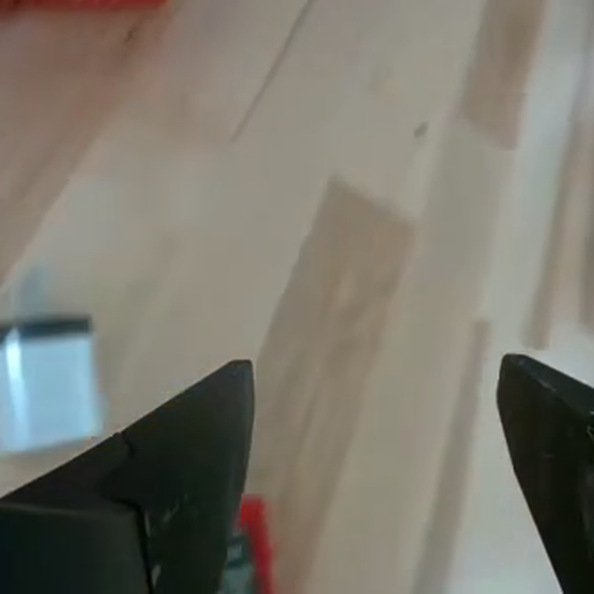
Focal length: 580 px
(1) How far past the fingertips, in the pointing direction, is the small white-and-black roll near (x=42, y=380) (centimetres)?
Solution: 3.8
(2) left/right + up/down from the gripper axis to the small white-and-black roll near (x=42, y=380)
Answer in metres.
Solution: 0.087 to the left; 0.023 down
